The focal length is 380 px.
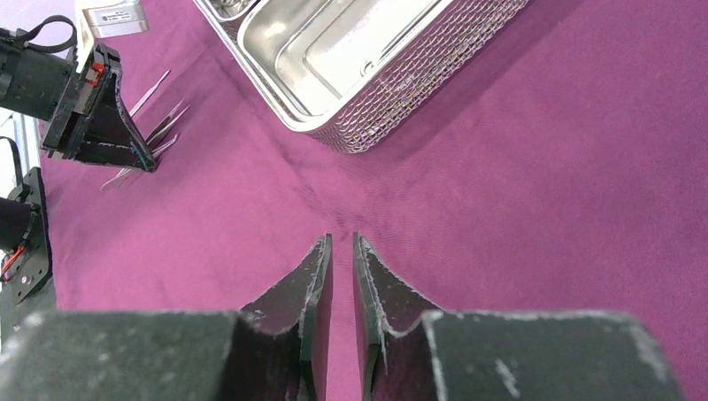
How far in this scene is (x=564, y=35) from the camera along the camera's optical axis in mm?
252

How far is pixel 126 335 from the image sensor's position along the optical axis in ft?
0.105

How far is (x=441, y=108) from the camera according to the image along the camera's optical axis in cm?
27.6

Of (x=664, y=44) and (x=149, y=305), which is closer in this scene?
(x=664, y=44)

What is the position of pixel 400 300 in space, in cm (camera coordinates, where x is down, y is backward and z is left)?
(2.2, -8.4, -1.0)

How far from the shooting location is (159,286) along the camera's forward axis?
1.139 ft

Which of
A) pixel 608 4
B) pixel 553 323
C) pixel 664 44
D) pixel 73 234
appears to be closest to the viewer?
pixel 553 323

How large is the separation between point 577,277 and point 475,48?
0.165 metres

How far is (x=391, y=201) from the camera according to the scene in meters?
0.269

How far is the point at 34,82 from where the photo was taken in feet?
1.006

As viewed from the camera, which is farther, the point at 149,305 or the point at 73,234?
the point at 73,234

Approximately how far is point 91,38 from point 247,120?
5.40 inches

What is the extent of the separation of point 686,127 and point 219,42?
42.3cm

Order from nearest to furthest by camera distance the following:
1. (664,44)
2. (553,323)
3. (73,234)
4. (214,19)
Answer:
(553,323) < (664,44) < (214,19) < (73,234)

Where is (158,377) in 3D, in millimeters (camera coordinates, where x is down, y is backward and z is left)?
(14, -30, 16)

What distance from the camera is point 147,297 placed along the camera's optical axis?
0.349 m

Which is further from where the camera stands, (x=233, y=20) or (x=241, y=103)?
(x=241, y=103)

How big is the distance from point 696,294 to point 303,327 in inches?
8.16

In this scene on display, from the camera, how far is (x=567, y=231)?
21.5 centimetres

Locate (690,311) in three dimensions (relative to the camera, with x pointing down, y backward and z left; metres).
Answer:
(0.052, -0.182, -0.158)

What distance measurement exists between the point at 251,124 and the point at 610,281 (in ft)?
0.994

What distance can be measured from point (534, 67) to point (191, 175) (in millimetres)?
314

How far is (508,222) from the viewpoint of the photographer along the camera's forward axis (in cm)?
23.0
